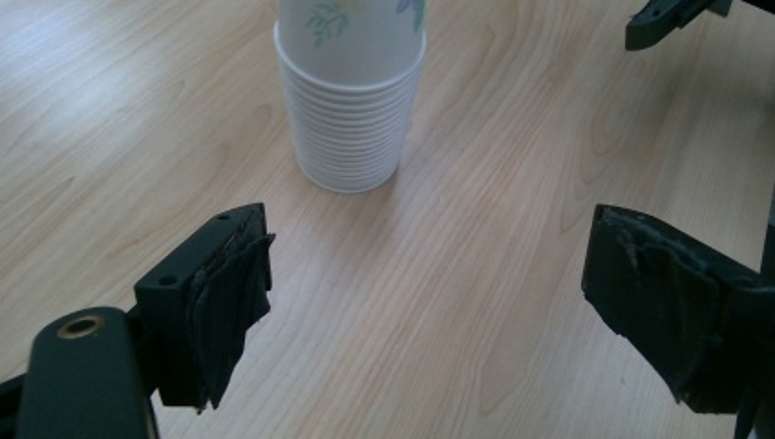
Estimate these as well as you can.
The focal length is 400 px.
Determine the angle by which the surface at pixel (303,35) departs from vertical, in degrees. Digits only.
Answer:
7
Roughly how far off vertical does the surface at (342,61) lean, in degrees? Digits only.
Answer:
5
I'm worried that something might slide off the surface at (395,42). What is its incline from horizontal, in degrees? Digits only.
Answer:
86
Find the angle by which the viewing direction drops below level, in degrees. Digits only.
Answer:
64
